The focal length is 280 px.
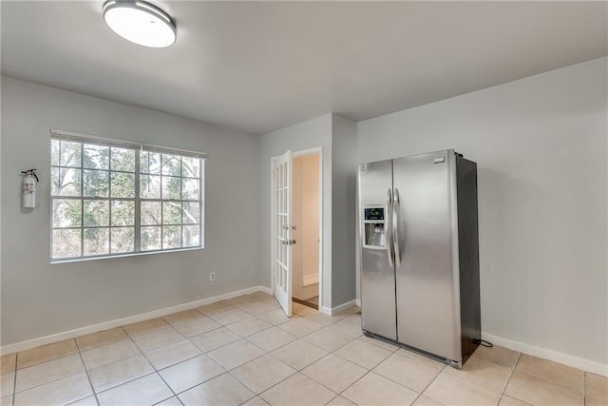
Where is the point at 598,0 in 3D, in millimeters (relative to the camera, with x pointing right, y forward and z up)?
(1685, 1594, 1160)

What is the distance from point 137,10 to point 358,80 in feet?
5.77

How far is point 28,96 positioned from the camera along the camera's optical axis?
262cm

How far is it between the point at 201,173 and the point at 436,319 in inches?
129

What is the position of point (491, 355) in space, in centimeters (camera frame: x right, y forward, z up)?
(166, 246, -135)

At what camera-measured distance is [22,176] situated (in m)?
2.58

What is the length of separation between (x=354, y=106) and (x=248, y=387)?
2.92 metres

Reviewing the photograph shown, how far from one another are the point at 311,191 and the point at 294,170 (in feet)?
1.77

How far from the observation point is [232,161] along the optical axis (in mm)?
4180

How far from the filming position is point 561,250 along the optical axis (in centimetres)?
234

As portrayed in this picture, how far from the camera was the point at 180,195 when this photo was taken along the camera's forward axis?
3688 mm

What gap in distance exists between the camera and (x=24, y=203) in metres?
2.55

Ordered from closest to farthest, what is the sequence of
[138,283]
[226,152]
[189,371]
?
1. [189,371]
2. [138,283]
3. [226,152]

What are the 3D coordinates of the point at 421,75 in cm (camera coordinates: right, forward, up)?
(105, 248, 114)

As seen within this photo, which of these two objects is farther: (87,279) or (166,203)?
(166,203)

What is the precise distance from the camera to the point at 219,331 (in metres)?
2.97

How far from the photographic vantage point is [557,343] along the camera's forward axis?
2350 millimetres

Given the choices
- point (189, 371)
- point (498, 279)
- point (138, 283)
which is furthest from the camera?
point (138, 283)

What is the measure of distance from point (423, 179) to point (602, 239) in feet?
4.63

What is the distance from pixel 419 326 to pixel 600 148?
2.04 m

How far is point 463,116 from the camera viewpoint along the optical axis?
2885 mm

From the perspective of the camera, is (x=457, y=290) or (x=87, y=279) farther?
(x=87, y=279)

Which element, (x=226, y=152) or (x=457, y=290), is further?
(x=226, y=152)
